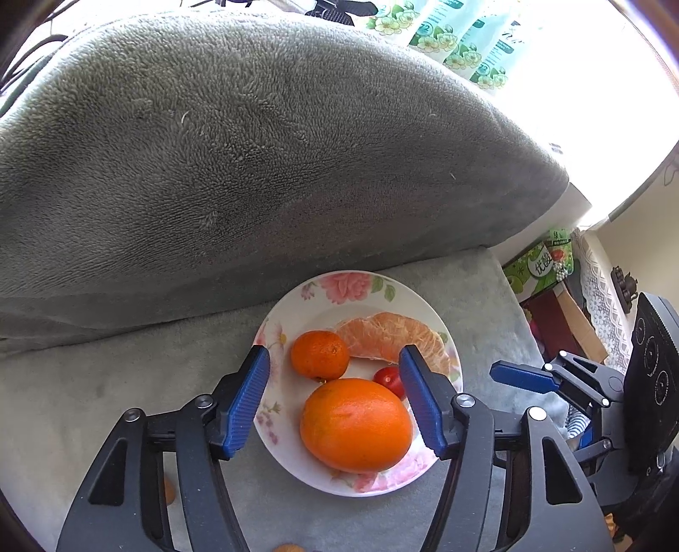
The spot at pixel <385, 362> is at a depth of 8 in.
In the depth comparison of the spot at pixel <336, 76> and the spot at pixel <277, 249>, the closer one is the spot at pixel <336, 76>.
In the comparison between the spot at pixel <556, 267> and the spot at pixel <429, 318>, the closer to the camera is the spot at pixel <429, 318>.
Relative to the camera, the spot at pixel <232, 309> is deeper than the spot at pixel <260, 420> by 2 in.
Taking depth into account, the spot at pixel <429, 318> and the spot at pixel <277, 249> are 6 in apart.
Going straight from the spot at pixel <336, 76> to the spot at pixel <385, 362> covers 8 in.
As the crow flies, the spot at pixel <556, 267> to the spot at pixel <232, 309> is 28 in.
